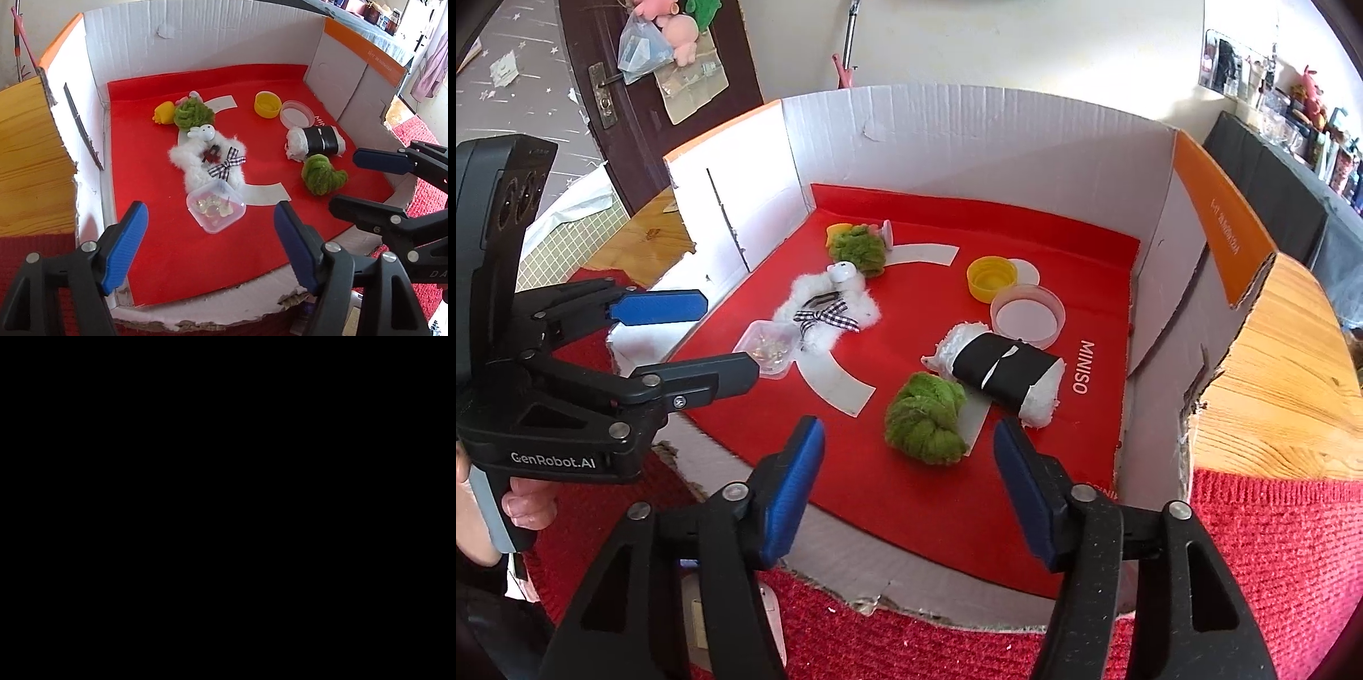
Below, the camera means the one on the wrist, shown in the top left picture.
Prompt: i wonder if the yellow cap at pixel 267,104 is wider than 69 mm
Answer yes or no.
Response: No

